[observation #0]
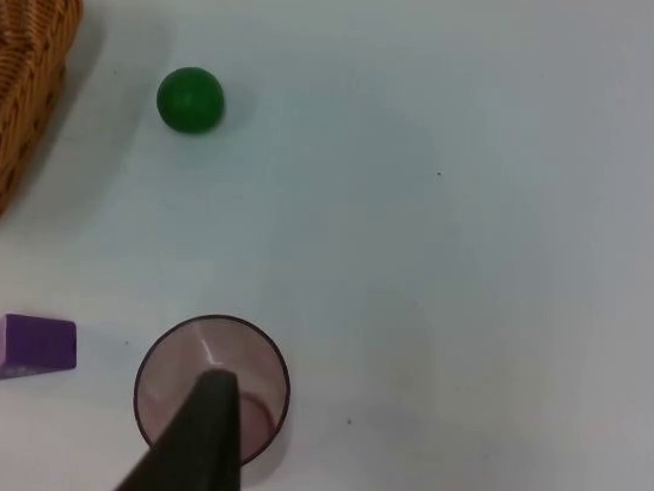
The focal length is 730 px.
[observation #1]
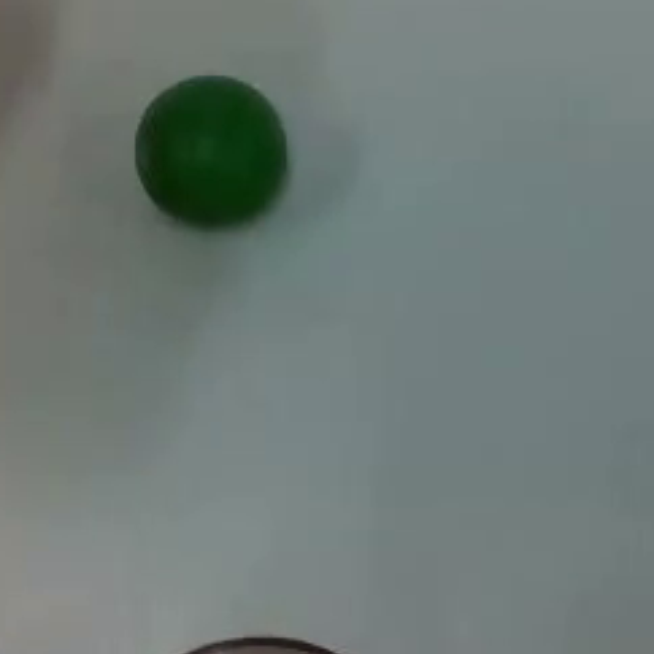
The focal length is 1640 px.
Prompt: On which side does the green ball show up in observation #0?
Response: left

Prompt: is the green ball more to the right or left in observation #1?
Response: left

